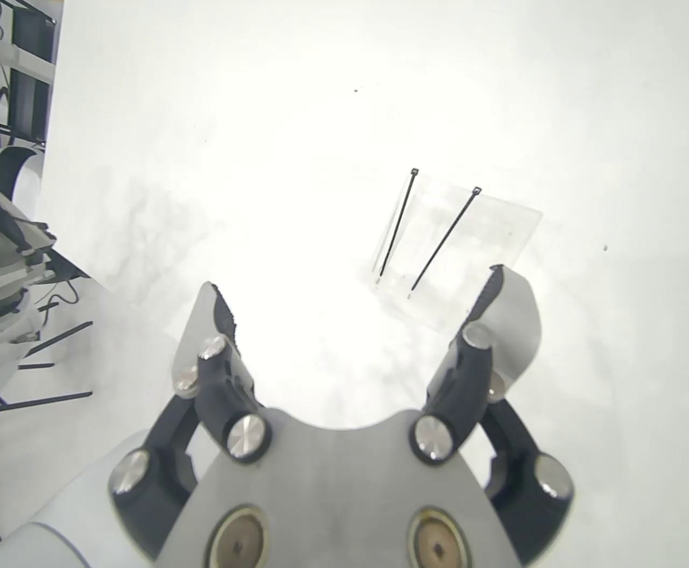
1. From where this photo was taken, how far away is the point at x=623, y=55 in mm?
167
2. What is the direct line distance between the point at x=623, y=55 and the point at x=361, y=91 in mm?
190
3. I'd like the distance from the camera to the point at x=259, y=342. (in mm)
288
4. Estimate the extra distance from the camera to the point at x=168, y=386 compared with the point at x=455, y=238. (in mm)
1351
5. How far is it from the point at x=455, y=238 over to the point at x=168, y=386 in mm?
2018
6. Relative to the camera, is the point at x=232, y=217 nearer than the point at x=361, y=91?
no
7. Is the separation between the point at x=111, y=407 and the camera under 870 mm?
no
